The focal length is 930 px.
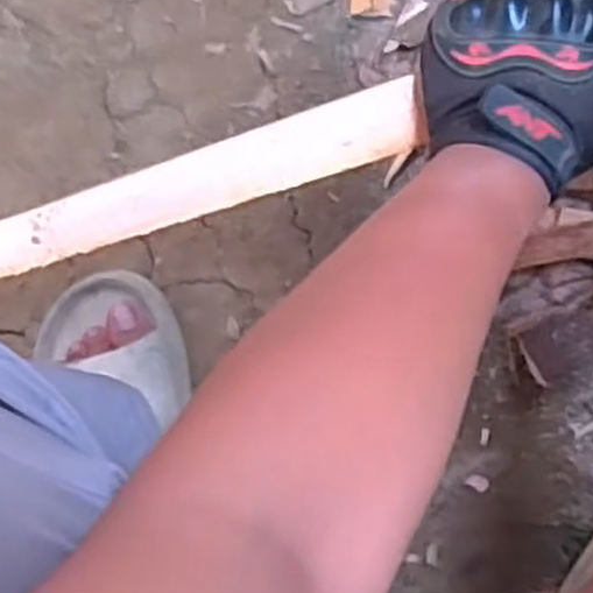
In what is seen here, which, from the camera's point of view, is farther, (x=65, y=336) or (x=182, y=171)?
(x=65, y=336)

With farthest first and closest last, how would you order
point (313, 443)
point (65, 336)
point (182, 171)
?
1. point (65, 336)
2. point (182, 171)
3. point (313, 443)

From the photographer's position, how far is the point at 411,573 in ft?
2.372

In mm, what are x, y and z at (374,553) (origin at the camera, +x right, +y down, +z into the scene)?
(26, 84, 315)

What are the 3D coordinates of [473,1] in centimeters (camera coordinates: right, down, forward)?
(9.1, -15.1, 46.2)

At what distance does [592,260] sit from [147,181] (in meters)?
0.354

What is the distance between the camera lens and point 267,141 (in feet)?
1.695

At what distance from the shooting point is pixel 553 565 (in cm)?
72.9

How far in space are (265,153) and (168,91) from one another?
0.855 ft

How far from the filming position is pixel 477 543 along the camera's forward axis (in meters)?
0.731

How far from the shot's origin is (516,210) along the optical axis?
0.417 meters

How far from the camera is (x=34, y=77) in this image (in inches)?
29.64

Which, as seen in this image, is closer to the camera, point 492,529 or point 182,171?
point 182,171

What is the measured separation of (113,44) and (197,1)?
7.7cm

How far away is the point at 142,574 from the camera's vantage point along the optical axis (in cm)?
25.3

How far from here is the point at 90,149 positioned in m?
0.749

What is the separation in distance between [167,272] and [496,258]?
15.40 inches

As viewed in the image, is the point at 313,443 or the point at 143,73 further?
the point at 143,73

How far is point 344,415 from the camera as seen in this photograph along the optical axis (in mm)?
313

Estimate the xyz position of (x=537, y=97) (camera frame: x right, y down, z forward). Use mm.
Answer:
(118, -98, 444)

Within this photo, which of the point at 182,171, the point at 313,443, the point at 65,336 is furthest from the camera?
the point at 65,336

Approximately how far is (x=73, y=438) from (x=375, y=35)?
1.625 feet

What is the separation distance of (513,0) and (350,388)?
0.789 ft
